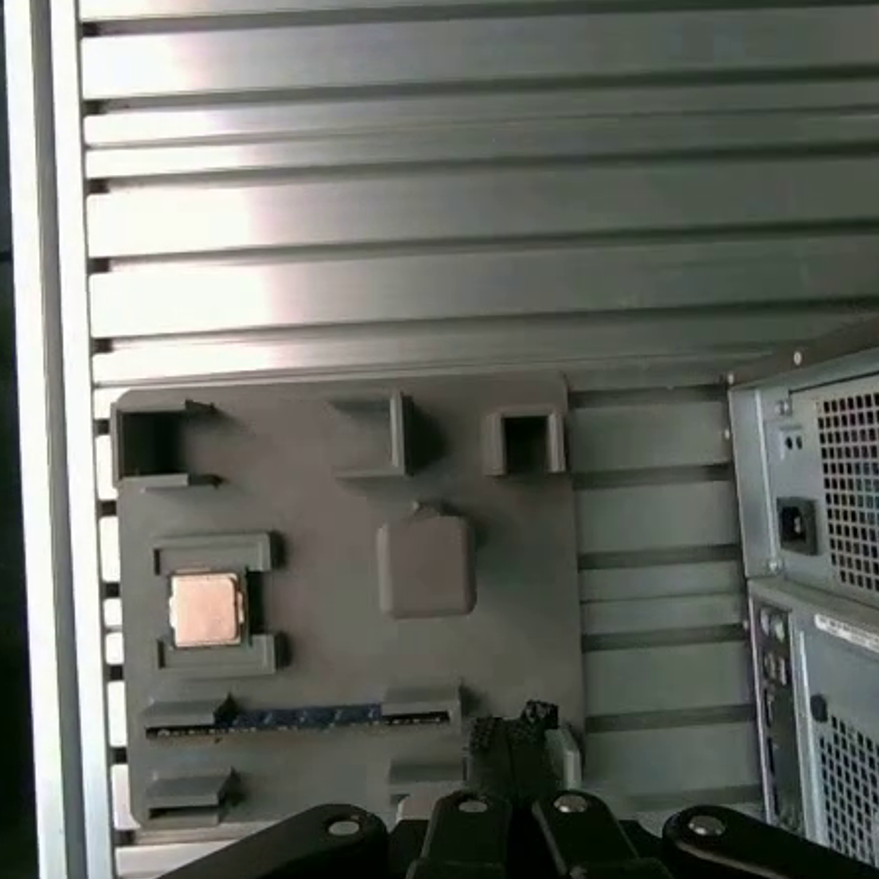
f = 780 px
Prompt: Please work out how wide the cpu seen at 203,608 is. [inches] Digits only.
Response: 1.3

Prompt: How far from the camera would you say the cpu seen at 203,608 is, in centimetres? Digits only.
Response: 36.0

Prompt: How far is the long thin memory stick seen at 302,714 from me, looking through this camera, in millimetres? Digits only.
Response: 367

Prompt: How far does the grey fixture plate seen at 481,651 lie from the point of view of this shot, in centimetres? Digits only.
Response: 37.5

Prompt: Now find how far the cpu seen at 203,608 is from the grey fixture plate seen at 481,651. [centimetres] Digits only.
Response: 13.2

